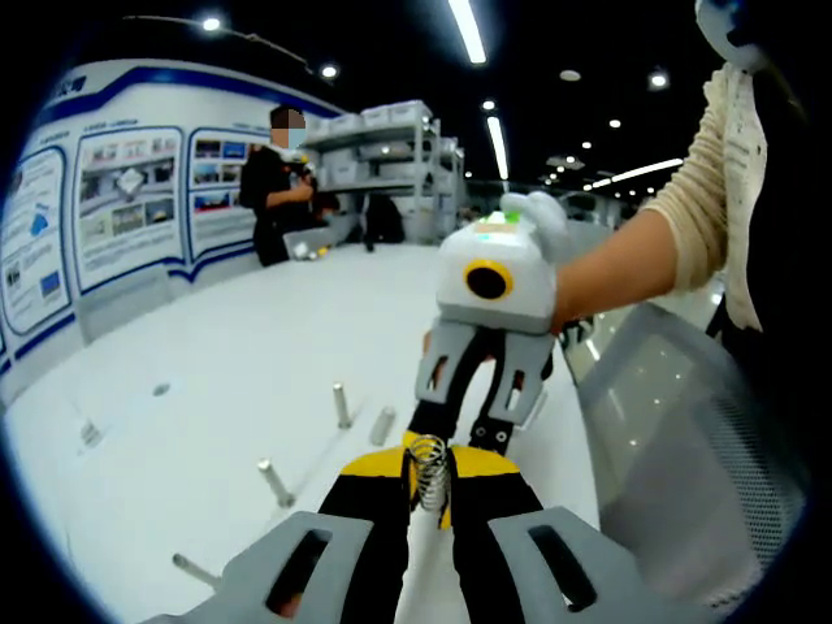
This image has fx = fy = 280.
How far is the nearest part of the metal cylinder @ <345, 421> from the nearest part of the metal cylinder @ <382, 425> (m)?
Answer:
0.03
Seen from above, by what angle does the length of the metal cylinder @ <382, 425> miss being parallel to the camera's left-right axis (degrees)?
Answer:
74
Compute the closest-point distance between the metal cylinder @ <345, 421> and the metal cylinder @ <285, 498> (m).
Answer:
0.10
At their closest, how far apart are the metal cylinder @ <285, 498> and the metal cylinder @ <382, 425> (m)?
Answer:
0.10
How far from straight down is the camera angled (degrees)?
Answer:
69
